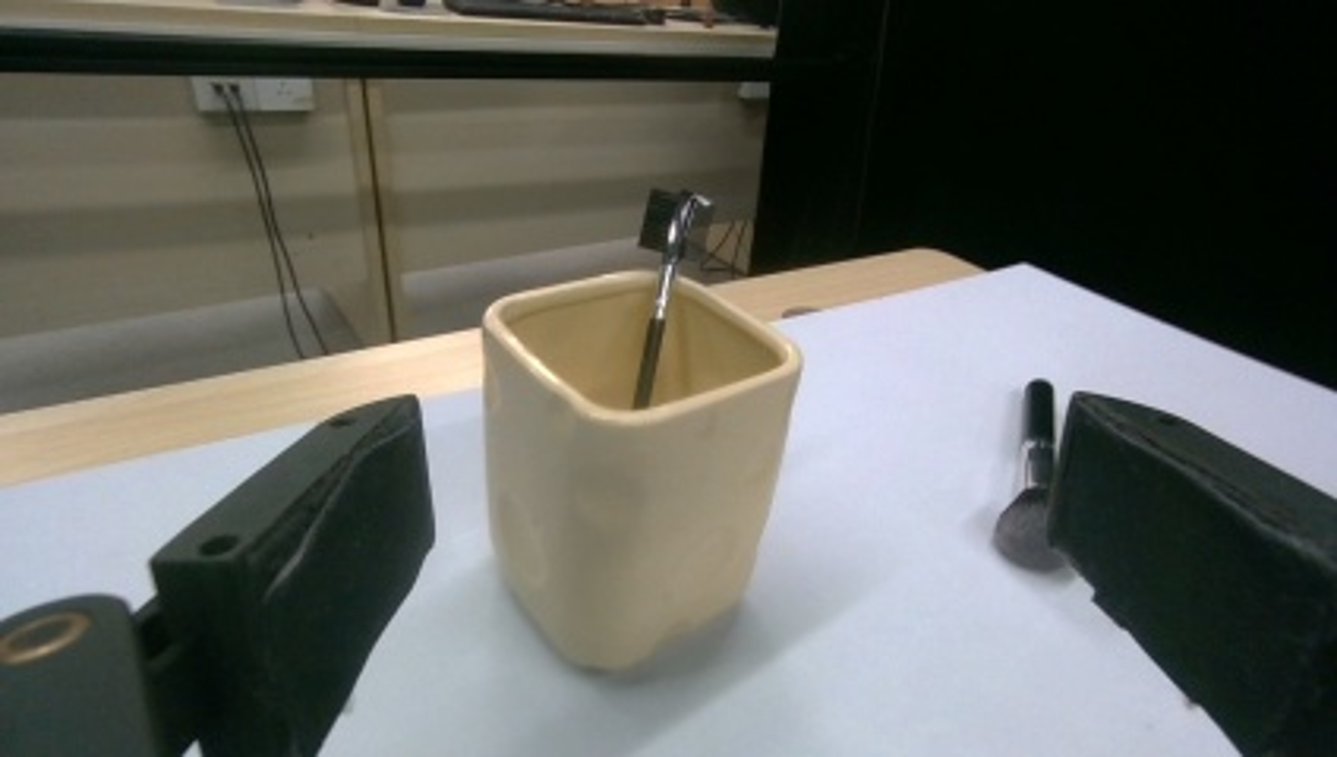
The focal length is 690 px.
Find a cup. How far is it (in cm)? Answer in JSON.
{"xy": [638, 474], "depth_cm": 18.1}
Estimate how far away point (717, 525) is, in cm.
21.4
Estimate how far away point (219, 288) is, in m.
1.231
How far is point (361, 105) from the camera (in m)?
1.239
